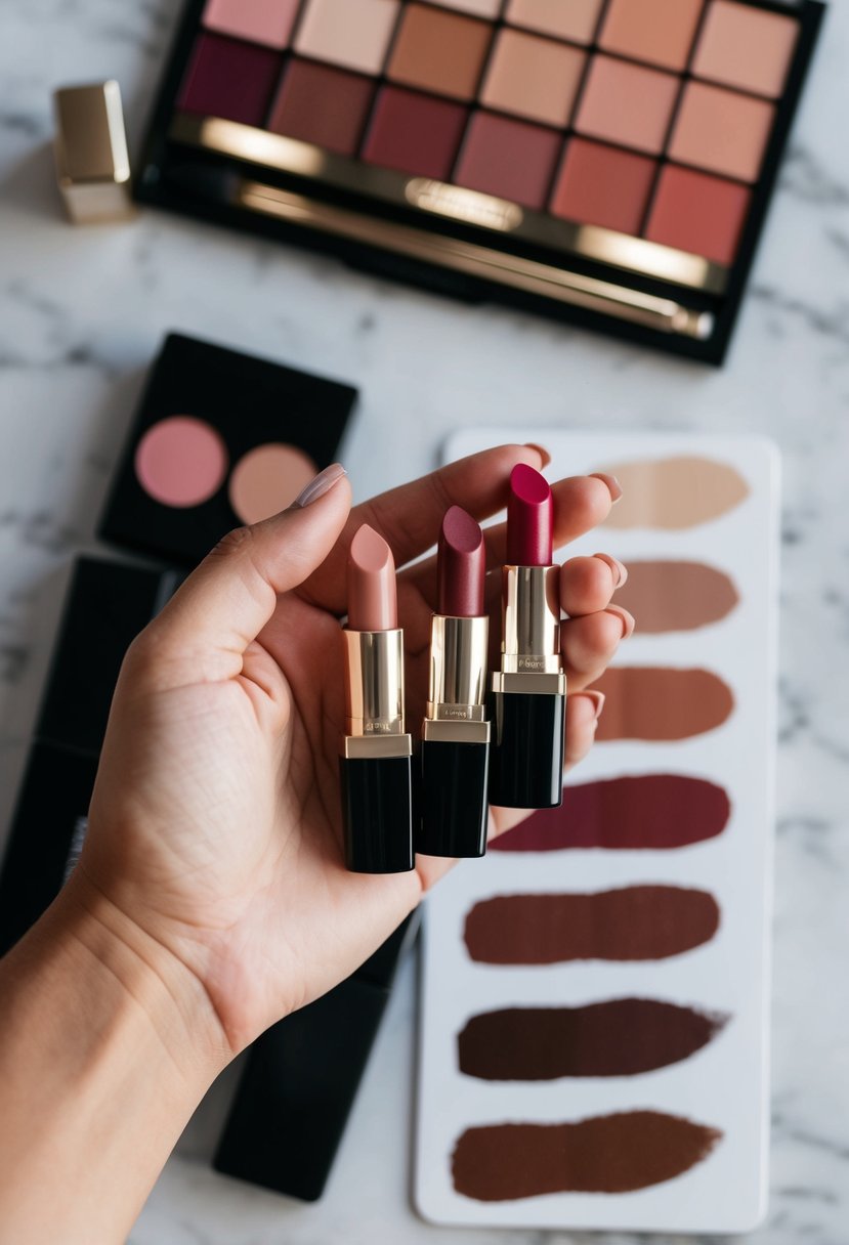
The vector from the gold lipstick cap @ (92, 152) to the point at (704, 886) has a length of 24.8 cm.
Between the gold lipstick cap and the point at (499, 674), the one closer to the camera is the point at (499, 674).
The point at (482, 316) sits 47.8 cm from the camera.
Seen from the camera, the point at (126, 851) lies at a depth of 37.6 cm.
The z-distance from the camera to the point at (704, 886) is 46.2 cm.
